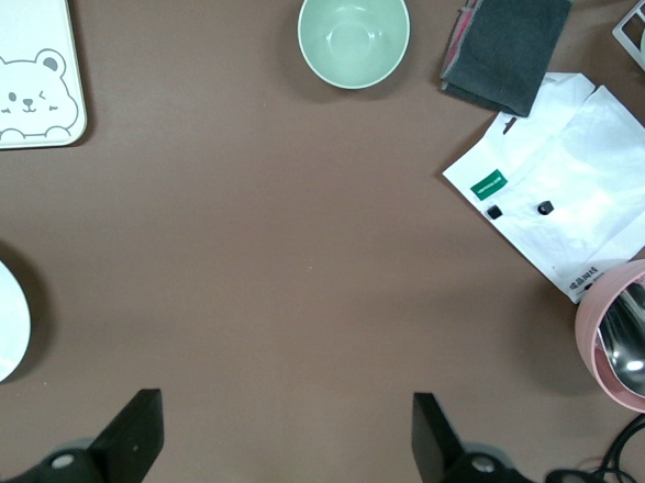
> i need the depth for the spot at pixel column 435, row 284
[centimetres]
57.7 cm
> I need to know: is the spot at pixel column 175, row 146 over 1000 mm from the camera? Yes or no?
no
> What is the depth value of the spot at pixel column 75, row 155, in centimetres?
52.9 cm
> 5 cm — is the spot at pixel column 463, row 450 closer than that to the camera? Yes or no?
no
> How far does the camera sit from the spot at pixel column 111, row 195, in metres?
0.541 m
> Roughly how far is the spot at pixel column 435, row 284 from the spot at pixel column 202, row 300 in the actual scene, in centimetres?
31.6 cm
